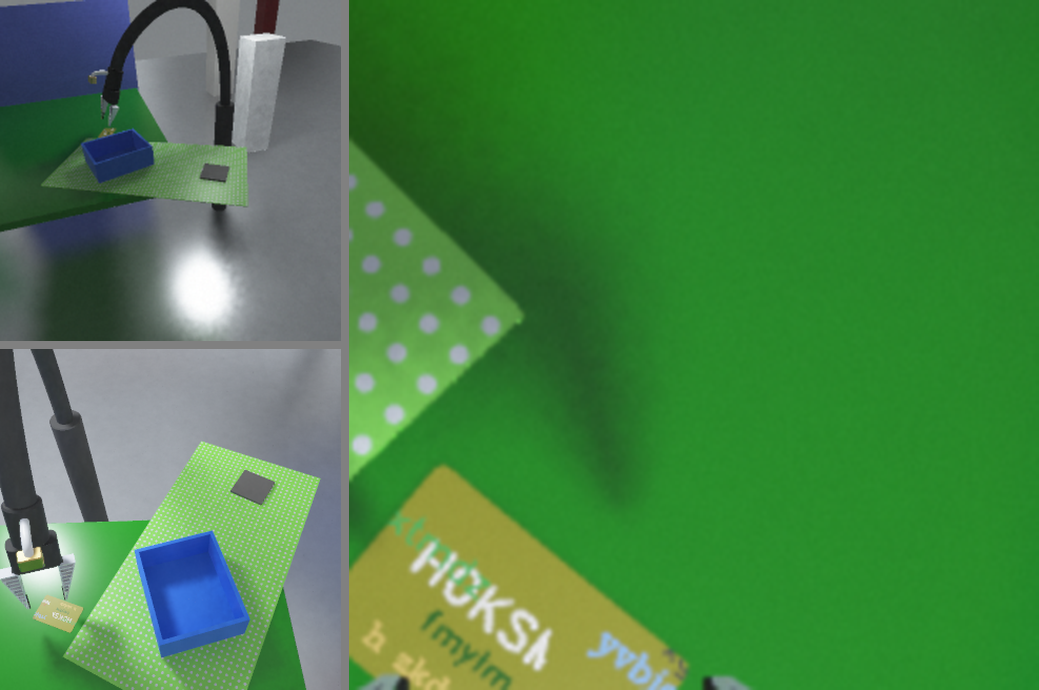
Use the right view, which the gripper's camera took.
Q1. Report the point-to-point distance between the card at (x=502, y=644) and pixel (x=653, y=375). I need it in inches.
A1. 3.2in.

Q2. Is the card at (x=502, y=644) in front of pixel (x=1003, y=388), as seen from the camera? (yes/no)
A2. Yes.

Q3. Which of the two, pixel (x=711, y=86) or pixel (x=502, y=459), is further from the camera?
A3. Pixel (x=711, y=86).

